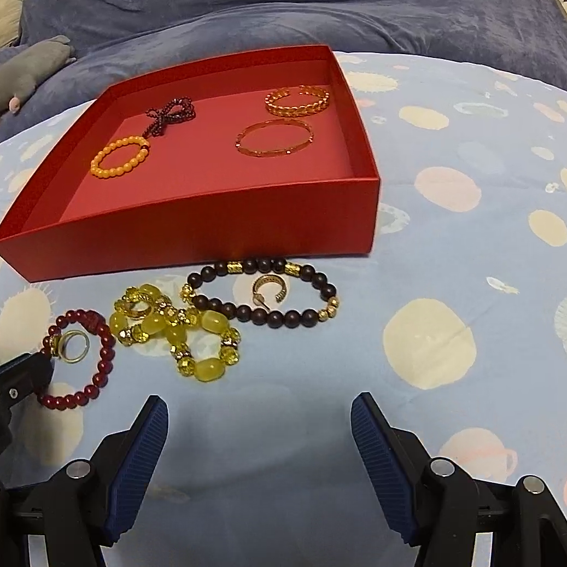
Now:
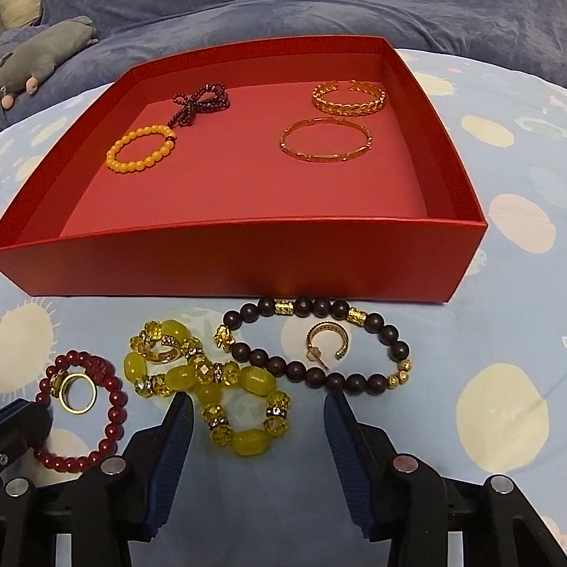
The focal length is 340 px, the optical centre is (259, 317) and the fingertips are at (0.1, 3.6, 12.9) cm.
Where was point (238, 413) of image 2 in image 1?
[200, 350]
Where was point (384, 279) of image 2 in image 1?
[313, 237]
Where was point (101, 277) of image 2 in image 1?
[91, 255]
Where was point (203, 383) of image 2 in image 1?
[171, 325]
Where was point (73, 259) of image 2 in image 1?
[68, 243]
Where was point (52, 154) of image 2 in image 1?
[43, 166]
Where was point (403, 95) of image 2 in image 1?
[340, 93]
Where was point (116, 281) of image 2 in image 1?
[102, 258]
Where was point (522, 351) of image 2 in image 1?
[445, 289]
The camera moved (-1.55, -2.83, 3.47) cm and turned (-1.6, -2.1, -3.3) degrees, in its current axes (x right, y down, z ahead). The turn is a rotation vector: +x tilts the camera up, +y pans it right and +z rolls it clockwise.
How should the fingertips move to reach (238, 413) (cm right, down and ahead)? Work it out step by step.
In image 1: (200, 350)
Lens distortion: small
Corrected for the turn = (200, 350) rotated by (1.6, 2.1, 3.3) degrees = (211, 337)
Parallax in y = 337 − 413 = -76 px
Pixels from centre = 337 − 317 = 20 px
Depth = (focal length × move down − pixels from centre × move ahead) / parallax = (340 × (-2.83) − 20 × 3.47) / (-76) = (-962.2 − 69.4) / (-76) = -1031.6 / (-76) = 13.6 cm
Right of the camera = (x − centre x) × depth / focal length = (238 − 259) × 13.6 / 340 = -0.8 cm
Down from the camera = (y − centre y) × depth / focal length = (413 − 317) × 13.6 / 340 = 3.8 cm
Offset = (right, down, depth) − fingertips = (-0.8, 3.8, 13.6) − (0.1, 3.6, 12.9) = (-0.9, 0.2, 0.7) cm
Between the fingers? maybe
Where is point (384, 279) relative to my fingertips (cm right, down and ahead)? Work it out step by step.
In image 1: (313, 237)
Lens distortion: too large to triangulate
Estimated depth ≈ 12.6 cm
Right of the camera ≈ 4.9 cm
Down from the camera ≈ -1.5 cm
Offset = (right, down, depth) − fingertips = (4.9, -1.5, 12.6) − (0.1, 3.6, 12.9) = (4.8, -5.1, -0.3) cm
Between the fingers? no
